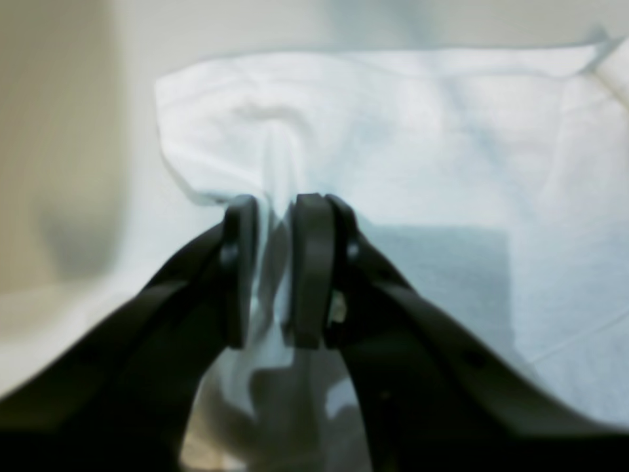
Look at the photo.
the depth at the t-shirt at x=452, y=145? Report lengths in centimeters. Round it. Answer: It's about 14 centimeters away.
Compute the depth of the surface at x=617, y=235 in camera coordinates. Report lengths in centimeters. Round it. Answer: About 14 centimeters.
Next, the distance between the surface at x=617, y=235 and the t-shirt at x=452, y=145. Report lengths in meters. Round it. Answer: About 0.07 meters, straight-line.
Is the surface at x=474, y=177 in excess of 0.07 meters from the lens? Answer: yep
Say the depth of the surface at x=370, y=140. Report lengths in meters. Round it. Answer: Roughly 0.13 meters.
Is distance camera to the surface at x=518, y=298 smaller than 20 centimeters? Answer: yep
